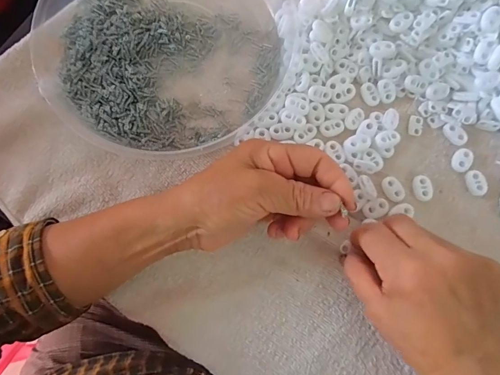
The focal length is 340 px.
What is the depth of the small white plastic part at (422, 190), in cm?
29.8
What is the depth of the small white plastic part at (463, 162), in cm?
30.3
